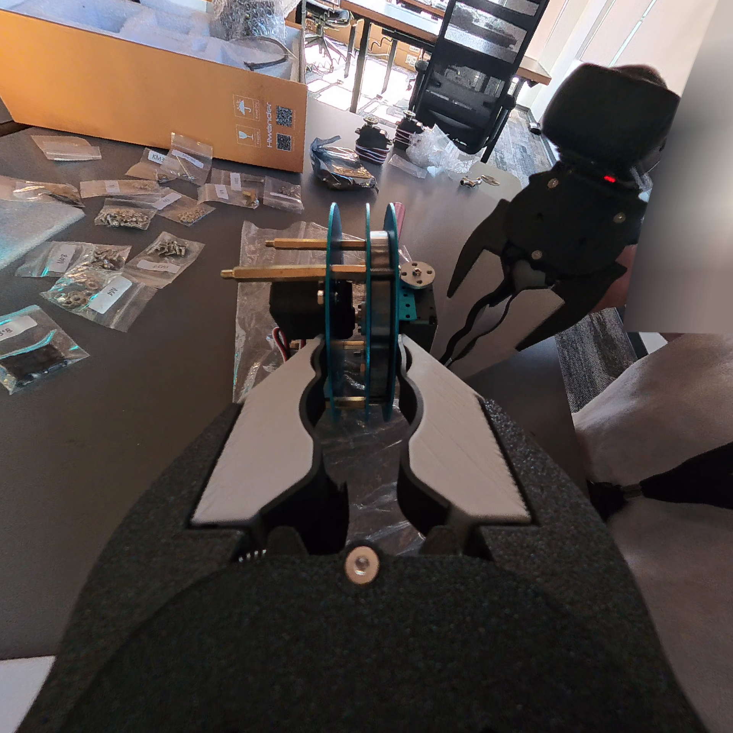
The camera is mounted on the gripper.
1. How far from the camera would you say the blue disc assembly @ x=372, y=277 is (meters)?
0.127 meters
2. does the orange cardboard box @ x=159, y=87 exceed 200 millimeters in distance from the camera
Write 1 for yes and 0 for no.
1
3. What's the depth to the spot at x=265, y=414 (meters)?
0.088 meters
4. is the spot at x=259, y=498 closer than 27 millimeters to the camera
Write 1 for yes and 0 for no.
0
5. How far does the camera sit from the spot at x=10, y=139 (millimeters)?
293 millimeters
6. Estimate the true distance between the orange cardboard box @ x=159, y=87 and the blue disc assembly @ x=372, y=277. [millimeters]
360 millimeters
